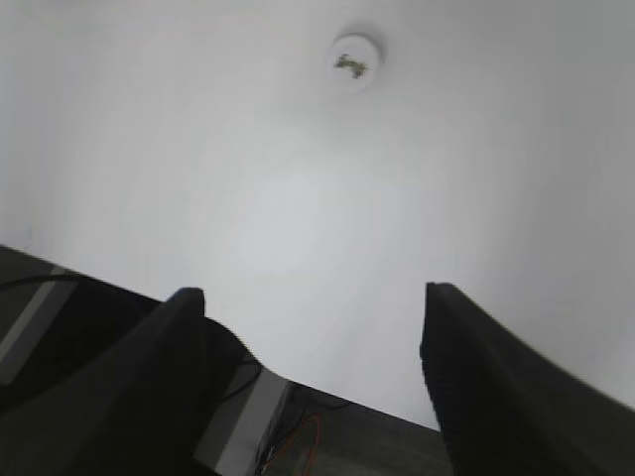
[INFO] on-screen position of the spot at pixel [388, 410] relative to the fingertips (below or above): below
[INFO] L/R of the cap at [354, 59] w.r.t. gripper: right
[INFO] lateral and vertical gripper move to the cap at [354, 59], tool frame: right by 23 mm; up by 45 mm
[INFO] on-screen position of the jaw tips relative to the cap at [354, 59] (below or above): below
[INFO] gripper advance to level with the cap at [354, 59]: 155 mm
